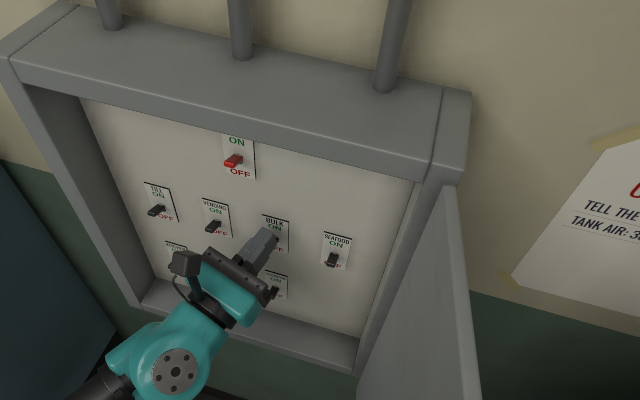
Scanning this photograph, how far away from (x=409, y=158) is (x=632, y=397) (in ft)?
2.569

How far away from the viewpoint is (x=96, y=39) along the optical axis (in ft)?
1.518

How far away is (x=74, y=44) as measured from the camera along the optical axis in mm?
454

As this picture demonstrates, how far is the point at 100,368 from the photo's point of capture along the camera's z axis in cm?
54.9

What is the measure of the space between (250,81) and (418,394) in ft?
1.062

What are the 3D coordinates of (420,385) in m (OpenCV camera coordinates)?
(0.083, 0.153, 0.363)

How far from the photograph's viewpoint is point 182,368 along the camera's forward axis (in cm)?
49.5

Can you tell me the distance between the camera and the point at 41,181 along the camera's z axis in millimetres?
842

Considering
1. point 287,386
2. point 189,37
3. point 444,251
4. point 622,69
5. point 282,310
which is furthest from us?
point 287,386

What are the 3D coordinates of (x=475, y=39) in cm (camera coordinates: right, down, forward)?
(14.6, -15.0, 41.3)

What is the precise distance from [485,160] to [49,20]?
51.0 centimetres

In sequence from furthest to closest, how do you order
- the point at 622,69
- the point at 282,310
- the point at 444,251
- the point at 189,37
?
1. the point at 282,310
2. the point at 189,37
3. the point at 622,69
4. the point at 444,251

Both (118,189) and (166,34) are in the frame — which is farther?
(118,189)

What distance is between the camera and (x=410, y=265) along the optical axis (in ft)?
1.510

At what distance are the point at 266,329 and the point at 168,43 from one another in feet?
1.791

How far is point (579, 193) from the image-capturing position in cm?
51.0

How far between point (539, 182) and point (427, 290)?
0.771ft

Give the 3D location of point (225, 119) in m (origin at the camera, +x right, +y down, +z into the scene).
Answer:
(-0.088, -0.075, 0.411)

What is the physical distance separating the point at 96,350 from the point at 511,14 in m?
1.379

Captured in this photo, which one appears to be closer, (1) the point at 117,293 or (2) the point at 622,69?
(2) the point at 622,69

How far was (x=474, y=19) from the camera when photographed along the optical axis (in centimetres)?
39.9

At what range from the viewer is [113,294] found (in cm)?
119.1

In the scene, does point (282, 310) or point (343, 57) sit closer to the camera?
point (343, 57)
